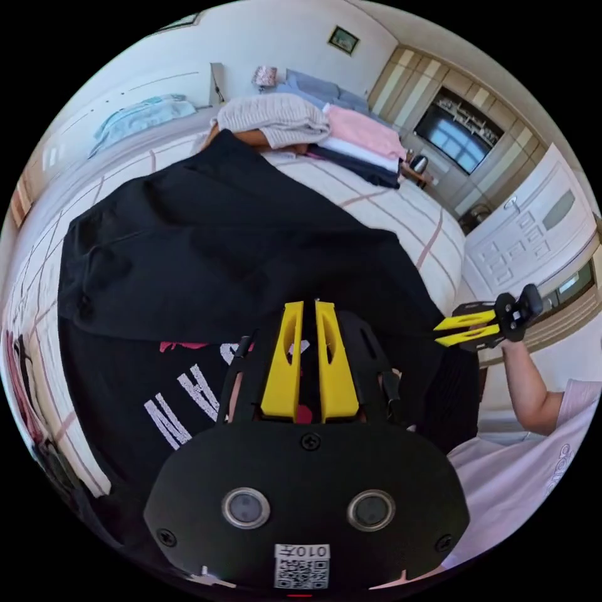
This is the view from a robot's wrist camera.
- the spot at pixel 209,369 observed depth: 14.7 centimetres
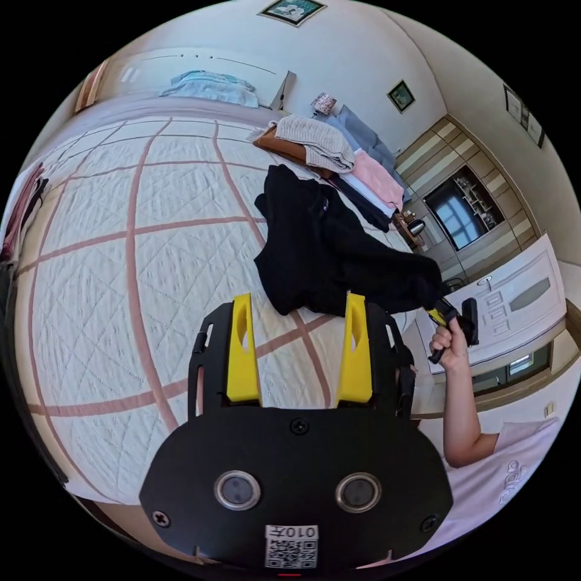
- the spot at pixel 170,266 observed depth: 16.7 centimetres
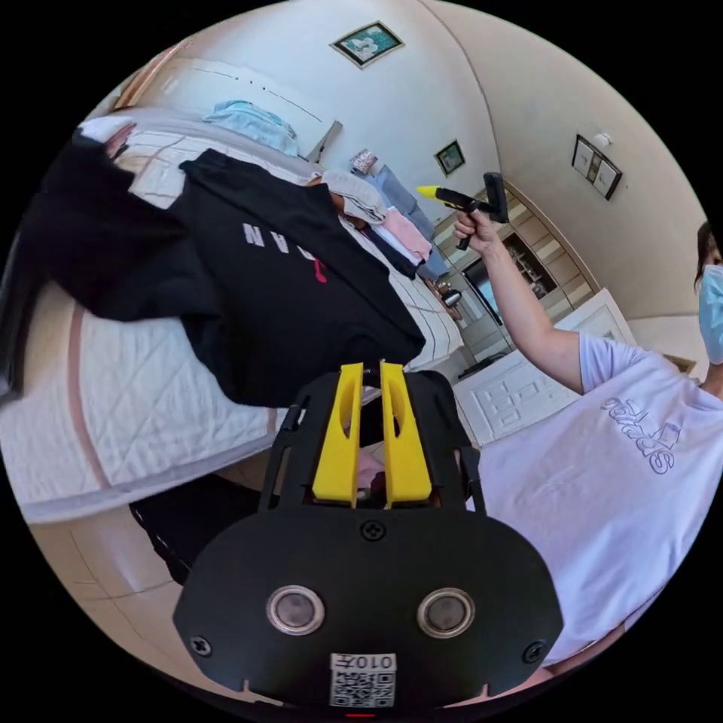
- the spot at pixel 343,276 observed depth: 39.3 centimetres
